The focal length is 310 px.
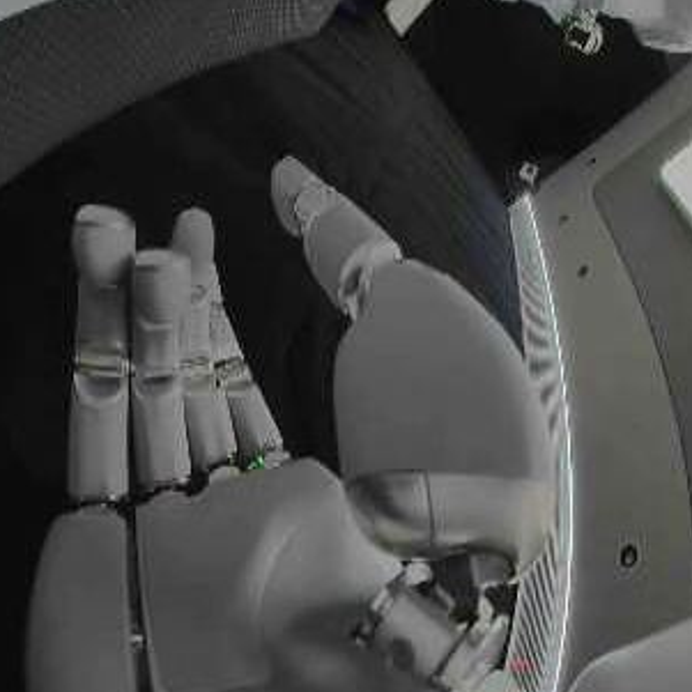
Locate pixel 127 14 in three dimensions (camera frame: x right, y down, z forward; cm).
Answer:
(-17.4, -21.6, 14.8)

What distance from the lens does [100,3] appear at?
11.6 cm

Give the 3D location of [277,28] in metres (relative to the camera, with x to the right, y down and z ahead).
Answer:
(-0.108, -0.452, 0.421)

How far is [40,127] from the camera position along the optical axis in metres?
0.143

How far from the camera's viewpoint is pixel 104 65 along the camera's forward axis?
167mm

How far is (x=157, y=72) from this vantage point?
0.243 metres

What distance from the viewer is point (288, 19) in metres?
0.425

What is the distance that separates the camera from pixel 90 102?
18.2cm

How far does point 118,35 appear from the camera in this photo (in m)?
0.156

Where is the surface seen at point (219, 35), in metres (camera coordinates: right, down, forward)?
(-0.156, -0.325, 0.295)

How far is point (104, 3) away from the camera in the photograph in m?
0.120

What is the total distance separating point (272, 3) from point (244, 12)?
0.232ft

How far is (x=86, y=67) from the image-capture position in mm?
149
